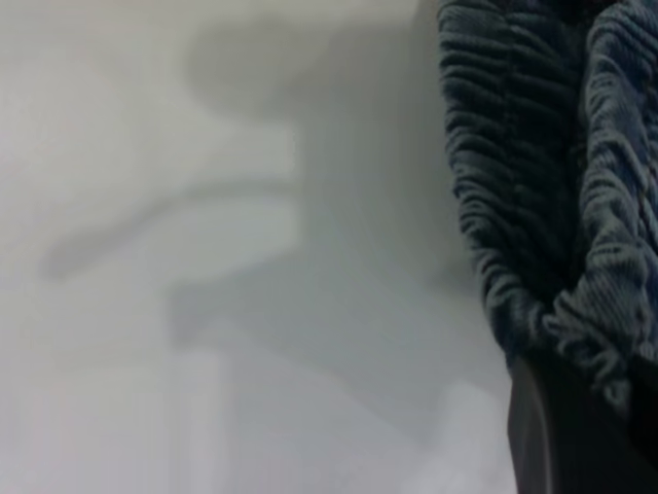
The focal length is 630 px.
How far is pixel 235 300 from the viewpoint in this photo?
0.662 feet

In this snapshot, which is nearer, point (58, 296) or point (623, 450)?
point (623, 450)

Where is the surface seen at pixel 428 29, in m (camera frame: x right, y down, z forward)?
(0.029, -0.071, 0.199)

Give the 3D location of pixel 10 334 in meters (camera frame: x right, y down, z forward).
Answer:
(-0.102, 0.025, 0.200)

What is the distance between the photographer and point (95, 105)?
194 millimetres

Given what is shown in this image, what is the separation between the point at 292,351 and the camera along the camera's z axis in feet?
0.665

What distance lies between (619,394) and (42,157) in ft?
0.561

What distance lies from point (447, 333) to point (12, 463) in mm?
146

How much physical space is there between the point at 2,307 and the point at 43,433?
0.043m

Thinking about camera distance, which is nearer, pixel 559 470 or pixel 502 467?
pixel 559 470

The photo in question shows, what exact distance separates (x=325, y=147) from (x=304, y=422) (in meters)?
0.089

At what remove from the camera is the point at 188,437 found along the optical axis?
0.672ft

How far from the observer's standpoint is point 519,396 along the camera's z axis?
0.403 ft

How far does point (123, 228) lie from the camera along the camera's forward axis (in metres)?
0.197

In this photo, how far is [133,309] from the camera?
20.0cm

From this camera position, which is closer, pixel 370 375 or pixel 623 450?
pixel 623 450

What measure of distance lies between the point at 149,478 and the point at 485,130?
151mm

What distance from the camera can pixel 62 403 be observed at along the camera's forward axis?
203mm

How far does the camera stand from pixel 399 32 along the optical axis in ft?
0.650

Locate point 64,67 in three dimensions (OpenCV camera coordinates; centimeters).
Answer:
(-8.2, -5.6, 19.1)

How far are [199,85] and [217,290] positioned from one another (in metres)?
0.064
